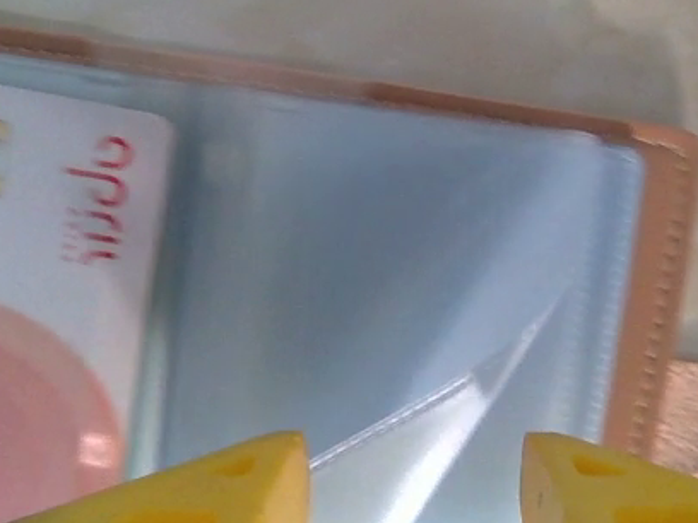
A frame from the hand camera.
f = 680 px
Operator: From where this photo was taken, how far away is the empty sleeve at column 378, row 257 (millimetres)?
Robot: Maybe 106 mm.
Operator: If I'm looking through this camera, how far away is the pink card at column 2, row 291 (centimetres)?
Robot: Depth: 10.4 cm.
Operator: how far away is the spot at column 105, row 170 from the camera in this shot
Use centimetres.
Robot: The spot at column 105, row 170 sits about 10.1 cm away.
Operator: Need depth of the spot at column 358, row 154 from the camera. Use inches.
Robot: About 4.1 in from the camera.
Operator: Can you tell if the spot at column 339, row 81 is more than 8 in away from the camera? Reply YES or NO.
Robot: NO
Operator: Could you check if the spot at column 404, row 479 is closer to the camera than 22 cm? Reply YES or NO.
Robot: YES
